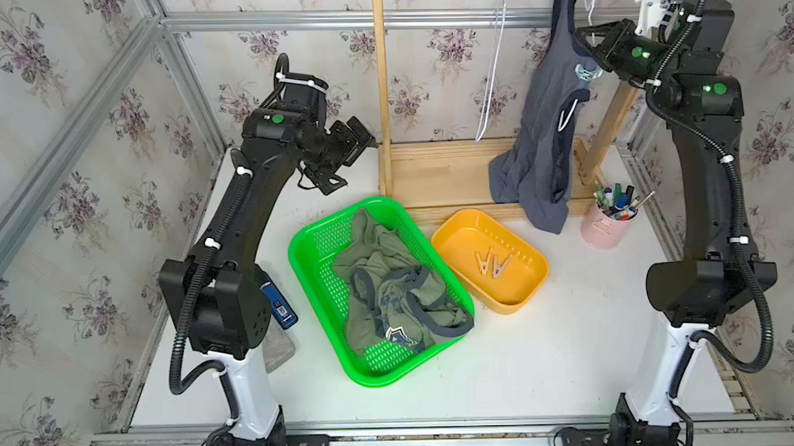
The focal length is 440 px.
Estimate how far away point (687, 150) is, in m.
0.553
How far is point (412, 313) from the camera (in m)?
0.804
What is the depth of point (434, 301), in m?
0.819
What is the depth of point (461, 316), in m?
0.799
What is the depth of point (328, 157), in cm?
71.0
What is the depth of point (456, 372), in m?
0.846
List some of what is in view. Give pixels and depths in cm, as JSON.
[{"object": "green graphic tank top", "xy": [392, 298], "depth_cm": 83.5}, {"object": "yellow plastic tray", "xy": [492, 264], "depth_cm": 97.9}, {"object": "green perforated plastic basket", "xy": [314, 253], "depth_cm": 98.1}]
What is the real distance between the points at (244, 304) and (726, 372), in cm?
91.2
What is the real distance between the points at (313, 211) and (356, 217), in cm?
16.3
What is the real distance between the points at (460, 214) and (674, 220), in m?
0.580
